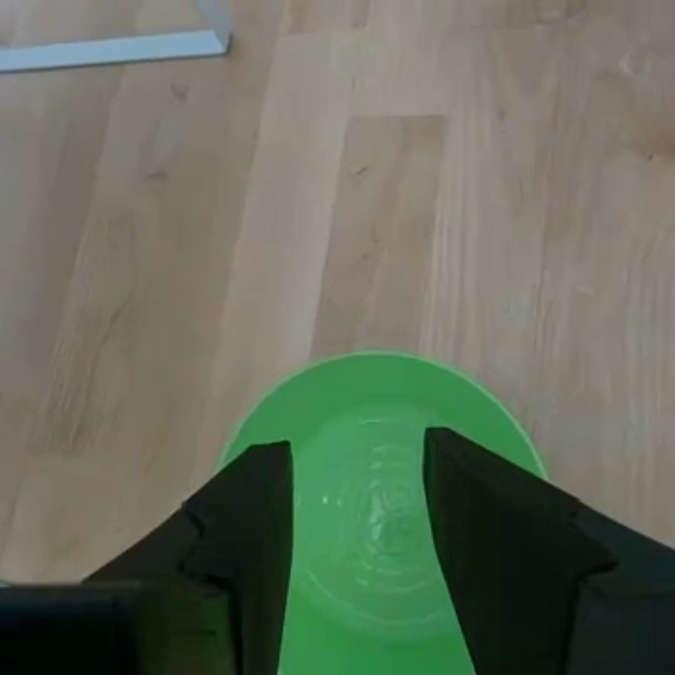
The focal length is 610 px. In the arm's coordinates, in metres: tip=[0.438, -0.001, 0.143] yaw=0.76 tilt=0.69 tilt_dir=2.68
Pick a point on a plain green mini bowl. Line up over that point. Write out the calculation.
Plain green mini bowl: at (379, 467)
Spot straight below the gripper: (422, 493)
Error right in the picture ≈ -0.016 m
Error up in the picture ≈ 0.011 m
Picture right, in the arm's axes = (cos(yaw), sin(yaw)) = (cos(0.76), sin(0.76)) = (0.725, 0.689)
Picture up, in the arm's axes = (-sin(yaw), cos(yaw)) = (-0.689, 0.725)
Move = error right × picture right + error up × picture up = -0.016 × (0.725, 0.689) + 0.011 × (-0.689, 0.725) = (-0.019, -0.003) m
Goal = tip + move = (0.438, -0.001) + (-0.019, -0.003) = (0.419, -0.004) m
Distance to move = √((-0.019)² + (-0.003)²) = 0.019 m
Lined up before moving (within 0.02 m)? 0.019 < 0.02, so yes
